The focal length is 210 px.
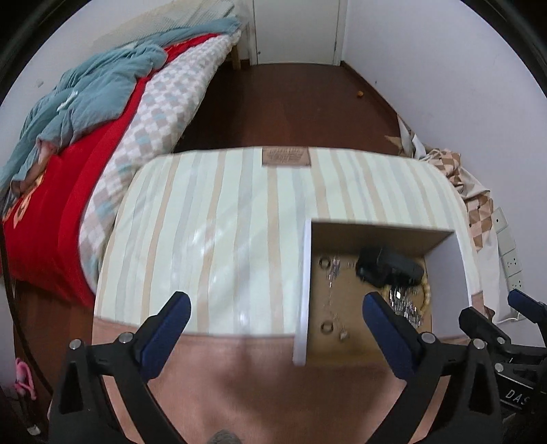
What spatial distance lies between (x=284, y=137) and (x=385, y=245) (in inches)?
37.84

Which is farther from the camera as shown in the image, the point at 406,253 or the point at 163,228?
the point at 163,228

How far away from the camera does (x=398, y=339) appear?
68 mm

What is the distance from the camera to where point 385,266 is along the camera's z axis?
18.4 centimetres

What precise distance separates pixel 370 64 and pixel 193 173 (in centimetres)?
176.1

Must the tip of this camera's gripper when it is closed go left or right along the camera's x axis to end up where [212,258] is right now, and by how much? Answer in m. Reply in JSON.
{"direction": "left", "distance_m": 0.073}

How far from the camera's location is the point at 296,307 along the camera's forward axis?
21.4 cm

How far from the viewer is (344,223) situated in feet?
0.590

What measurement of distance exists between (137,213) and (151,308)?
0.148m

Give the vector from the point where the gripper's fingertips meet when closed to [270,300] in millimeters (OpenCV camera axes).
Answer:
(-5, 38, 87)

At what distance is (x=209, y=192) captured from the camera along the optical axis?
0.929ft

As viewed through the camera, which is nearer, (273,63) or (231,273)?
(231,273)

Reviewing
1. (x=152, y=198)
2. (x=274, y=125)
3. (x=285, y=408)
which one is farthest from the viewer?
(x=274, y=125)

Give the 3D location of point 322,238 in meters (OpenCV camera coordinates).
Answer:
(0.048, 0.007, 0.207)

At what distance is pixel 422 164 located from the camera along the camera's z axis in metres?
0.312

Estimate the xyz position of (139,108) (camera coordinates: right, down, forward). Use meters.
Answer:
(-0.349, -0.318, 0.386)

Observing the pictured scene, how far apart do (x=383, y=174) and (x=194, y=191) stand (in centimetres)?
29.5

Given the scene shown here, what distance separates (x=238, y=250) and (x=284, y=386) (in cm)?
16.3

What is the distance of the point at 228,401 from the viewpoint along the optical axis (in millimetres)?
164

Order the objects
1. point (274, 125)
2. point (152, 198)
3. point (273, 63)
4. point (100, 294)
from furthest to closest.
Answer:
point (273, 63)
point (274, 125)
point (152, 198)
point (100, 294)

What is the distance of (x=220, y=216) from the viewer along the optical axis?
0.265 m

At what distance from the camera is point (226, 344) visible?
0.195 m

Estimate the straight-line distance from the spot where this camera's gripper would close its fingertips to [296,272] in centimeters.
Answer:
10.4

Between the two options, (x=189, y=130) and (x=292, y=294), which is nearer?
(x=292, y=294)

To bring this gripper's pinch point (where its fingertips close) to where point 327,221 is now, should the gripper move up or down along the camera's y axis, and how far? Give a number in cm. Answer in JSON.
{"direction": "up", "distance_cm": 4.4}

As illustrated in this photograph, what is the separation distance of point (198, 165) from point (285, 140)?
81.0 cm

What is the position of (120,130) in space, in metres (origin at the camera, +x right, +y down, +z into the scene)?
(-0.343, -0.224, 0.329)
